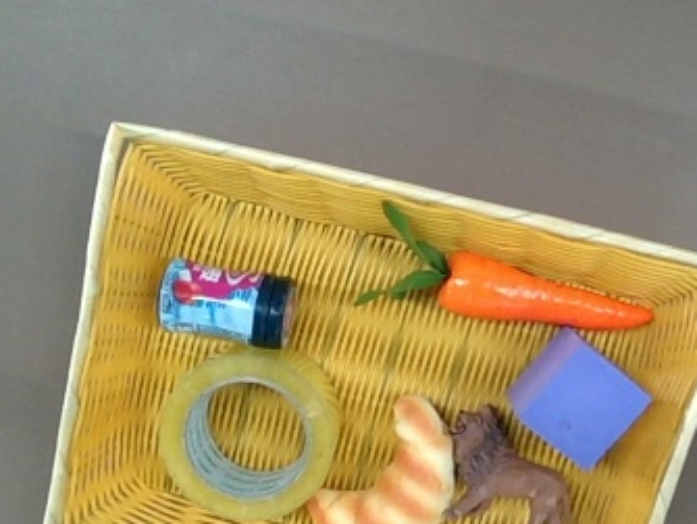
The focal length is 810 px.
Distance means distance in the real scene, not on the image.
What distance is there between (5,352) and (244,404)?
6.74 inches

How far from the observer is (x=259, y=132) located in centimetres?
55.3

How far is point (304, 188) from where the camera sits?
1.659ft

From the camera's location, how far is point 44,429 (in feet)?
1.930

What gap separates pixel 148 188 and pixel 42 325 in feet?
0.453

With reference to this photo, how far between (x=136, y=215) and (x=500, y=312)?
0.236 m

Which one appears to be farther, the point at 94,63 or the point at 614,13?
the point at 94,63

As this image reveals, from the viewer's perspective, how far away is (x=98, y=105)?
566 millimetres

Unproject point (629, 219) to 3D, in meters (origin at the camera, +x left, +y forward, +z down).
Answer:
(-0.187, 0.524, -0.029)

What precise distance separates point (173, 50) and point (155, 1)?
0.108 feet

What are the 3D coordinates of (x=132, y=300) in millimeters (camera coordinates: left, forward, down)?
(138, 540, 26)

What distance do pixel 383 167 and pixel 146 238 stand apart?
0.522 ft

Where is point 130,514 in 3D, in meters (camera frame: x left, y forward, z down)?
(0.150, 0.560, 0.175)

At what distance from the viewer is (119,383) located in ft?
1.812

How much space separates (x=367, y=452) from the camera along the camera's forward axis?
1.824 ft

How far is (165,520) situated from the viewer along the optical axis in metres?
0.560

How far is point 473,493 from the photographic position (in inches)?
20.40

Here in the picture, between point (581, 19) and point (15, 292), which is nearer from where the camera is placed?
point (581, 19)

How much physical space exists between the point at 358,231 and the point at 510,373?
141 mm

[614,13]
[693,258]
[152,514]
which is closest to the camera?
[693,258]

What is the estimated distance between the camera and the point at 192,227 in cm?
55.8

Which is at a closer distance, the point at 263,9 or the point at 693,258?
the point at 693,258

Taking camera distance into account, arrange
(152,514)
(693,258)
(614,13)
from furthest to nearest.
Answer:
(152,514) > (614,13) > (693,258)
